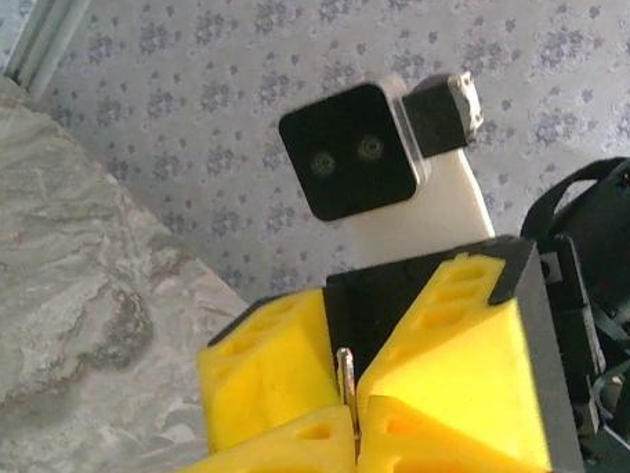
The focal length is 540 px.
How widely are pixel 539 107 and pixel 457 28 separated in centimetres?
13.0

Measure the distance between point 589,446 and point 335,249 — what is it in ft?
1.693

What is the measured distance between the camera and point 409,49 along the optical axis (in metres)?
0.636

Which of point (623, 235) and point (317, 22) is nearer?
point (623, 235)

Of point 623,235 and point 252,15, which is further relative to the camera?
point 252,15

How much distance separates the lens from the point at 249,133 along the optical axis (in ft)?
2.411

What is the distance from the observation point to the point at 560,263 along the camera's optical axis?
0.166 meters

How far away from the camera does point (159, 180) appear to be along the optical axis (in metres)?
0.803

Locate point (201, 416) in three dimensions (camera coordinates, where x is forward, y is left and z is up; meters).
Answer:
(0.557, 0.115, -0.182)

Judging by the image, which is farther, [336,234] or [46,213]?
[336,234]

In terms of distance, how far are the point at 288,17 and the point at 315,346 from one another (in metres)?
0.601

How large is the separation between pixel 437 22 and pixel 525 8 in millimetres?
98

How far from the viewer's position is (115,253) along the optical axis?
64.6cm

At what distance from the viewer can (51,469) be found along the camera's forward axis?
1.421 feet

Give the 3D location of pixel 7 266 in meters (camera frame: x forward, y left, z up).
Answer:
(0.541, 0.298, -0.029)

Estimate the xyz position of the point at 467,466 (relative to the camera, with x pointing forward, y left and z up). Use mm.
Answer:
(68, -20, -29)

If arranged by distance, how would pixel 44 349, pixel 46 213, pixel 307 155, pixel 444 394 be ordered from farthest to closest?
pixel 46 213 > pixel 44 349 > pixel 307 155 > pixel 444 394

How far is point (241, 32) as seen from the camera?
2.297 ft

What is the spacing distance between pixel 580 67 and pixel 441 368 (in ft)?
1.931

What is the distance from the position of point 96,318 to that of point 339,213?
447mm

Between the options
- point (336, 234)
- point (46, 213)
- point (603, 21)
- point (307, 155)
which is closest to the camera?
point (307, 155)

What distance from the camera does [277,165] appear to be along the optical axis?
0.734m

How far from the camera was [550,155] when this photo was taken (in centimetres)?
61.5
